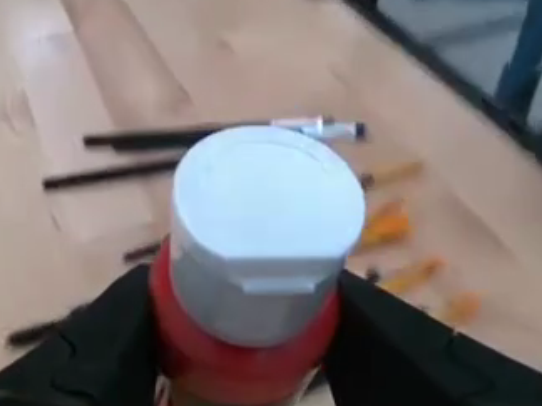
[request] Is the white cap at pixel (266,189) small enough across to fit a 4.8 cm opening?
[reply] yes
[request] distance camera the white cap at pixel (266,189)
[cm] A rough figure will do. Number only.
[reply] 7
